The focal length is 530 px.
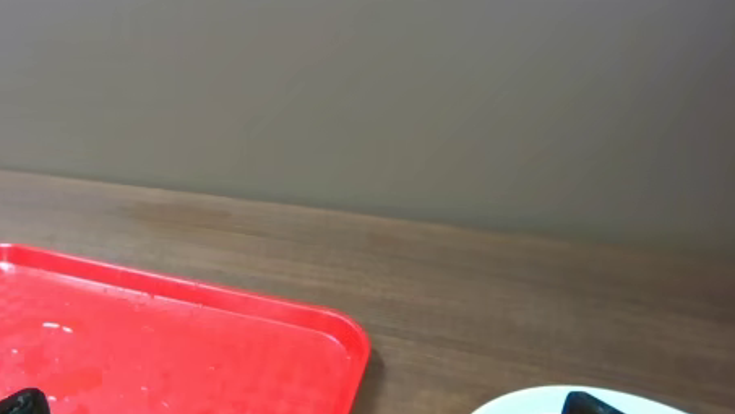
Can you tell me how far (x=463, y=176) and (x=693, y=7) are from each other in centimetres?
26.2

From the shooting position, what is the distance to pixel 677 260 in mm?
590

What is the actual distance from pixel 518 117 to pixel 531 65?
0.055 meters

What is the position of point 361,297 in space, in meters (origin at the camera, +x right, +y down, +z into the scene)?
(-0.007, 0.081, 0.471)

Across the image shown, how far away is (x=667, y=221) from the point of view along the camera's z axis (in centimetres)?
61.1

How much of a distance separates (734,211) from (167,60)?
65.1 cm

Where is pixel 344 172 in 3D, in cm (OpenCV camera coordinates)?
(-3.0, -4.1, 64.2)

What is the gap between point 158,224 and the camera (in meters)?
0.577

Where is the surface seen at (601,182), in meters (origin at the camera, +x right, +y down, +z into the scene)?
(0.251, -0.026, 0.605)

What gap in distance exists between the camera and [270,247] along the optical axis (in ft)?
1.794

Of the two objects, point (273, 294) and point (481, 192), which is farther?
point (481, 192)

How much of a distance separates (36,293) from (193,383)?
0.643 feet

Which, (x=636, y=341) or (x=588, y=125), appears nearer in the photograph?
(x=636, y=341)

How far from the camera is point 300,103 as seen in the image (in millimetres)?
616

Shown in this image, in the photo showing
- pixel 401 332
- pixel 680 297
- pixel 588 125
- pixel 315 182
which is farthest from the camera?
pixel 315 182

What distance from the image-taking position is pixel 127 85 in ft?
2.093

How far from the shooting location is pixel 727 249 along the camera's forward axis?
2.014ft

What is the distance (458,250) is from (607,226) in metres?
0.181

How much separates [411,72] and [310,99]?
118 millimetres

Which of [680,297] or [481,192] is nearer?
[680,297]

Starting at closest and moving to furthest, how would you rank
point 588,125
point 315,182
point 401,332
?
point 401,332 → point 588,125 → point 315,182

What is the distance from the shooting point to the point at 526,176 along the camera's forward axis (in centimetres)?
61.4

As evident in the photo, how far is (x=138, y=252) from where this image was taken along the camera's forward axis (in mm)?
514
